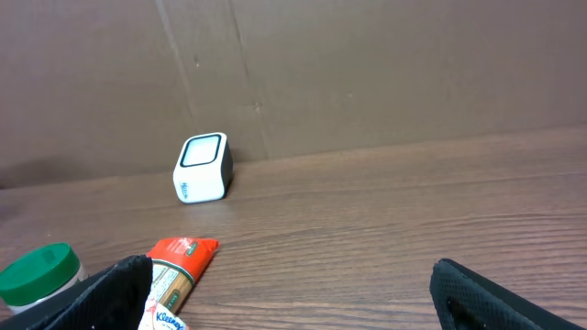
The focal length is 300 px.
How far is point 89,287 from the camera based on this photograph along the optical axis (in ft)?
0.230

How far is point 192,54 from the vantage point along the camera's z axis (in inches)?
23.33

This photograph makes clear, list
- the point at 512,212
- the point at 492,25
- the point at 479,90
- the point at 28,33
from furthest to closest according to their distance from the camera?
1. the point at 28,33
2. the point at 479,90
3. the point at 492,25
4. the point at 512,212

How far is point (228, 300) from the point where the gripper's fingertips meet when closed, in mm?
269

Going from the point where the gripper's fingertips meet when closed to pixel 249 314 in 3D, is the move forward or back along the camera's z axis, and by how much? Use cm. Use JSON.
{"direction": "forward", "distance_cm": 21.1}

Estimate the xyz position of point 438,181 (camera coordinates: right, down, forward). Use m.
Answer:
(0.229, 0.027, 0.458)

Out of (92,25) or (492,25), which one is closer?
(492,25)

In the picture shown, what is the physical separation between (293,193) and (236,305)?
223 millimetres

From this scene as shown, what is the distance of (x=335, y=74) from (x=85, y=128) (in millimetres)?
610

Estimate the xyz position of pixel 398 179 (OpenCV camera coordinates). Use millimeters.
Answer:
(176, 25, 486)

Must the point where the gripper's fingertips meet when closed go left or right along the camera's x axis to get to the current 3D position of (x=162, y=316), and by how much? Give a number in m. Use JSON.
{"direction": "left", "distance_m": 0.118}

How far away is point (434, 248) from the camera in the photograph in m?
0.338

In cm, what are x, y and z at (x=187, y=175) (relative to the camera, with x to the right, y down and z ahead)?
(-18.2, 2.1, 52.5)

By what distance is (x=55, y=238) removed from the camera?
0.519m

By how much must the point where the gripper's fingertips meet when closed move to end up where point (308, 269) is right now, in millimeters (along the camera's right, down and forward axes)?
(21, 89, 251)

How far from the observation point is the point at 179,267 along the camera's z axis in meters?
0.343

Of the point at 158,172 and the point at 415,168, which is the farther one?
the point at 158,172

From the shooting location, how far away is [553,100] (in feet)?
1.729

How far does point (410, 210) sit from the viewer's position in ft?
1.341

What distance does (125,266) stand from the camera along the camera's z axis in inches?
3.28

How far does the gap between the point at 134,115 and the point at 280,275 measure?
53.6 centimetres

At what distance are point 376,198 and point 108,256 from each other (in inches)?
16.23

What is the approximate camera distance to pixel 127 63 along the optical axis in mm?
626

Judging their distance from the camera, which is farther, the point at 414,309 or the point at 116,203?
the point at 116,203

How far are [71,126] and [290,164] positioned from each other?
1.826ft

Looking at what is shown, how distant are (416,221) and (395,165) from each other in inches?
6.40

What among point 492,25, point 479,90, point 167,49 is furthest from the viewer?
point 167,49
